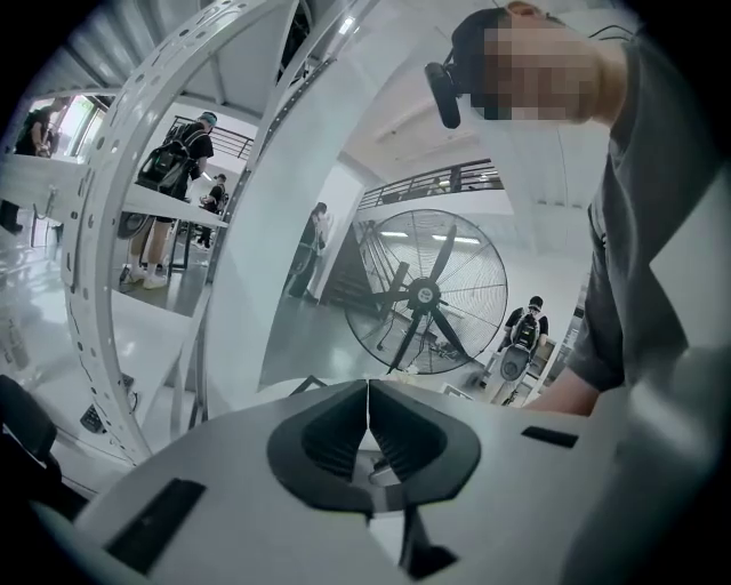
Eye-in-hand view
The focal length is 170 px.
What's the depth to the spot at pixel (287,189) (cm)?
Around 47.1 centimetres.

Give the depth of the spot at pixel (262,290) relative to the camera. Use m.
That's 0.528 metres.

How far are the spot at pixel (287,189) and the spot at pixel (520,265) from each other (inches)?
Approximately 143.3 inches.

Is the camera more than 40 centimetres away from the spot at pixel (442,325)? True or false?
True

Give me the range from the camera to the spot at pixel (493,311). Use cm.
Close to 67.0 centimetres.

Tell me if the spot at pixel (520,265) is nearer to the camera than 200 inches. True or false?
True

